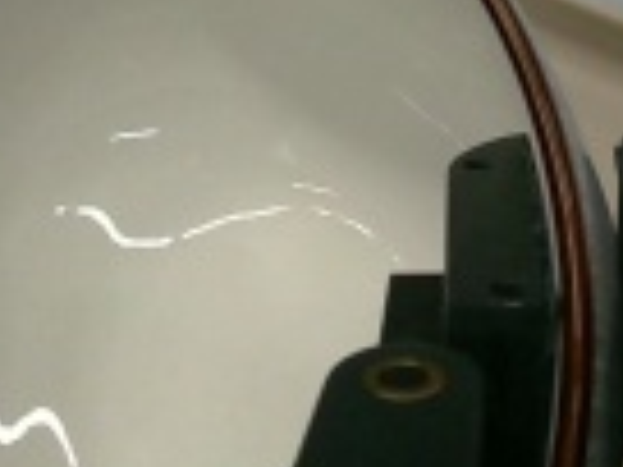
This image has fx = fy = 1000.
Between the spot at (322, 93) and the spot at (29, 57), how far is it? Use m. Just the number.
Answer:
0.042
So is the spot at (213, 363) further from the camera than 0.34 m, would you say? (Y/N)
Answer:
N
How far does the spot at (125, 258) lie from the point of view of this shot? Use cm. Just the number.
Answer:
17.0
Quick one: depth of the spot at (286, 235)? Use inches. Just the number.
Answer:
6.5
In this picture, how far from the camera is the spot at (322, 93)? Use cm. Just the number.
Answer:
15.1
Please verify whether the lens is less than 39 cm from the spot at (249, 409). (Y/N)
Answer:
Y
